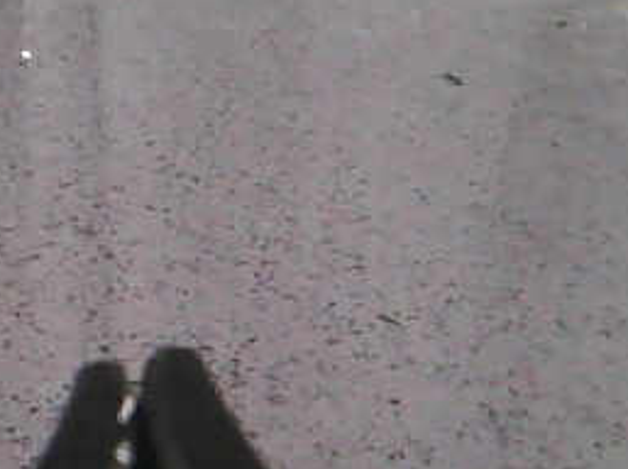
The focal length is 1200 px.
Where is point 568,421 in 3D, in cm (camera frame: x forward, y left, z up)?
(29.1, -5.6, -4.1)

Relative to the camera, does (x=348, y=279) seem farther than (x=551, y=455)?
Yes

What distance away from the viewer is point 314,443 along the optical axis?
0.27 m

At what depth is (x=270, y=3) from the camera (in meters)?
0.52

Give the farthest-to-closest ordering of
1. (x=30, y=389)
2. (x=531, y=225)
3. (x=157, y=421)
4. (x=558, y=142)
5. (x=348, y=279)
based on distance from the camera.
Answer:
(x=558, y=142), (x=531, y=225), (x=348, y=279), (x=30, y=389), (x=157, y=421)

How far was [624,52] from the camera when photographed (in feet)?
1.70

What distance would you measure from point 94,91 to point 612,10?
0.26 metres

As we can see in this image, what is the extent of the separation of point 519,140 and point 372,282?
0.12 metres

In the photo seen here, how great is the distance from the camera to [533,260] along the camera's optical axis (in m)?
0.35

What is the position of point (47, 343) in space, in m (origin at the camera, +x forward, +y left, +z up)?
(0.284, 0.063, -0.026)

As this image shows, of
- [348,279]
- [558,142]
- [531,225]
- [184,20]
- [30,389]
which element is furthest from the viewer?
[184,20]

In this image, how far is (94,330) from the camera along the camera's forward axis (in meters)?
0.29

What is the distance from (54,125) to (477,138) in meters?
0.14

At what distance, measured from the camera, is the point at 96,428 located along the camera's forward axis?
97mm

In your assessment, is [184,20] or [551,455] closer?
[551,455]

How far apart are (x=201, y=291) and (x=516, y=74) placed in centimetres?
21.3

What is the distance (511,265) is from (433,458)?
93 mm

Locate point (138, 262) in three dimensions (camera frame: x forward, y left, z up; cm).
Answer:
(32.2, 4.7, -0.8)

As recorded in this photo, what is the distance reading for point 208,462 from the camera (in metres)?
0.09

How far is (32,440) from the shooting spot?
25.4 cm

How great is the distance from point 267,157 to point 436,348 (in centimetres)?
10.5

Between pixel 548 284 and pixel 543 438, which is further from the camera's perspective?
pixel 548 284

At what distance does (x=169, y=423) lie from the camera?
3.85 inches
